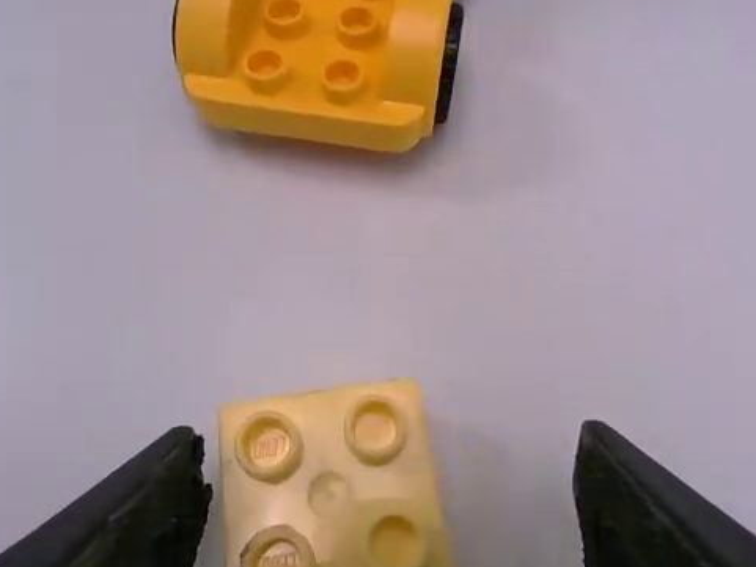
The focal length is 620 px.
[request] Find: distance between gripper tips and the block at (332, 515).
[reply] 0.5 inches.
